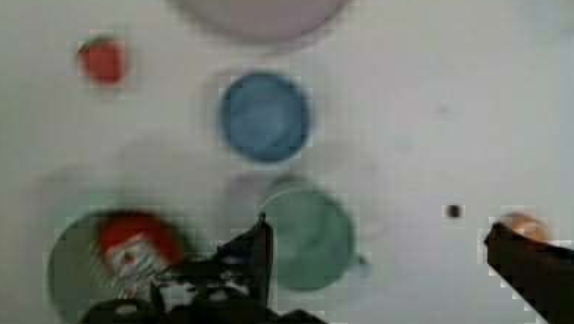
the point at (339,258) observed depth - 51.7 centimeters
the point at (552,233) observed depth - 52.0 centimeters
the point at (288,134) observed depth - 52.0 centimeters
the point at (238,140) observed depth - 52.2 centimeters
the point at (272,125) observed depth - 52.1 centimeters
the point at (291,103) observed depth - 52.0 centimeters
